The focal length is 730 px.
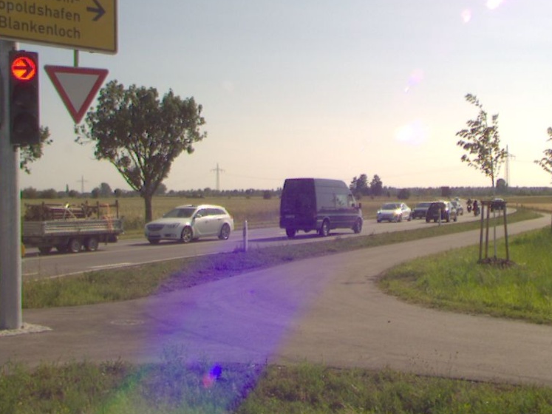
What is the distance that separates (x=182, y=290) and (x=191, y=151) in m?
35.4

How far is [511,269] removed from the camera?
2013cm

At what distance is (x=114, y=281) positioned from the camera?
49.5ft

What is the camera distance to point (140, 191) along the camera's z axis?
51724 millimetres

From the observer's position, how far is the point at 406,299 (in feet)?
45.1

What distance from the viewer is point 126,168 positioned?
167 feet

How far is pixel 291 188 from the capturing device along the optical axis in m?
32.2

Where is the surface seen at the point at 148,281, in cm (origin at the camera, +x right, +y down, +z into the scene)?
(-275, 155, 1589)

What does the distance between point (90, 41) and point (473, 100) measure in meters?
14.2

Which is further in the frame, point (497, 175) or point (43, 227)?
point (43, 227)

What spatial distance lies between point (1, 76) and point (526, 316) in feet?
111

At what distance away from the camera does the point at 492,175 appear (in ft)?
69.2

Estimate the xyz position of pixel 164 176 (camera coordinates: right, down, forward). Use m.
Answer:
(-7.97, -2.10, 52.48)

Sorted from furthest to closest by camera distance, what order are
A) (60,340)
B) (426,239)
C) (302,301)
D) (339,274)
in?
(426,239)
(339,274)
(302,301)
(60,340)

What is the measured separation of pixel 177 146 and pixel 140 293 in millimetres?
36122

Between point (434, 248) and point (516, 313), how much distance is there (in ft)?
52.2

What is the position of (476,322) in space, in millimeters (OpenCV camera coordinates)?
(3067, 1700, 10950)

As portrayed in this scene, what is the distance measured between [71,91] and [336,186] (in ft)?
81.3

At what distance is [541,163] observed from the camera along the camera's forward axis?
32915 mm

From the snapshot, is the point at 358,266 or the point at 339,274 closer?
the point at 339,274

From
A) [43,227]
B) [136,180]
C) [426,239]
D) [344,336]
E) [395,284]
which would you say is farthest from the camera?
[136,180]

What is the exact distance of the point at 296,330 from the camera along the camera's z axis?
398 inches

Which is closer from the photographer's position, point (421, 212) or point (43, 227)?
point (43, 227)
